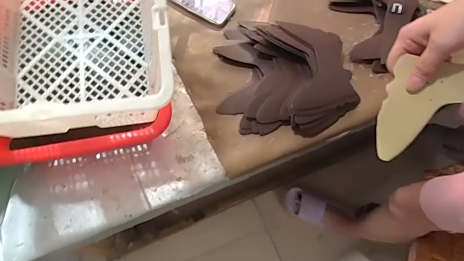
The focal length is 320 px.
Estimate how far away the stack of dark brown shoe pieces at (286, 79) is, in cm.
63.1
